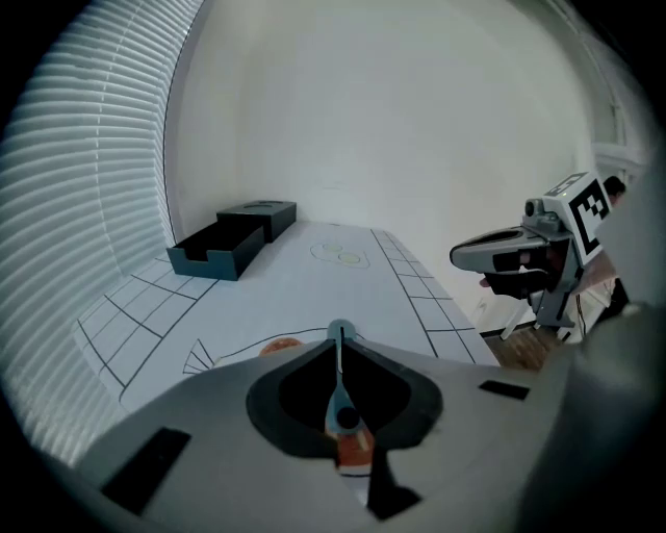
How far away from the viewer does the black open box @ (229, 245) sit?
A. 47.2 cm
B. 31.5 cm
B
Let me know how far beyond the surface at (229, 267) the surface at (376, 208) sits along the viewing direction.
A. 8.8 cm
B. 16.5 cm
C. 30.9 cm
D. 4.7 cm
C
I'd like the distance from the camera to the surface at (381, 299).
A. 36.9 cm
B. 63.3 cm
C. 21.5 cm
C
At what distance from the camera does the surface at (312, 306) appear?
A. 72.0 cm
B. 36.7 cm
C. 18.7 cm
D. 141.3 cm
C
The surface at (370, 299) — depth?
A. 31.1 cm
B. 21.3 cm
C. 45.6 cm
B
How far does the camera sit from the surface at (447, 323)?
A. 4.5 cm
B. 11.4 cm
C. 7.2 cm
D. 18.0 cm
D
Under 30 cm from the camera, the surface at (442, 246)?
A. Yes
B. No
B
